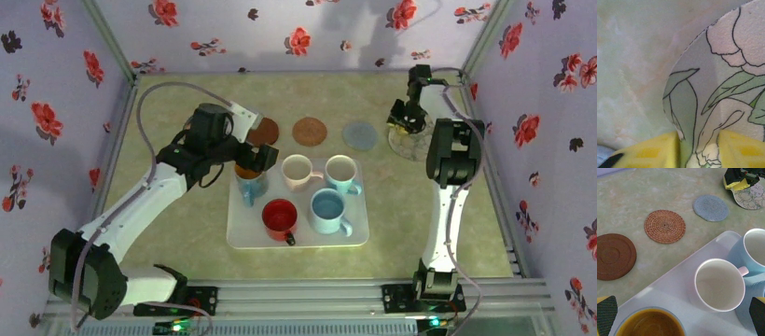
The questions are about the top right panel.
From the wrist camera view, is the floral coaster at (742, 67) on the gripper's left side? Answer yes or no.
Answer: No.
